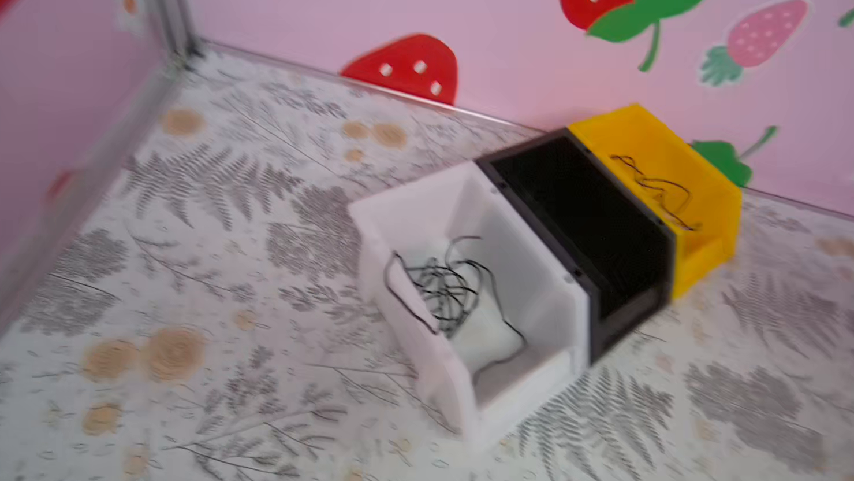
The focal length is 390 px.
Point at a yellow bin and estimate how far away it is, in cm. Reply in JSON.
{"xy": [654, 162], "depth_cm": 43.2}
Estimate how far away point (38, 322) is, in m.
0.275
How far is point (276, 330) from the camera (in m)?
0.306
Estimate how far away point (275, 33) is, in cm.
48.4
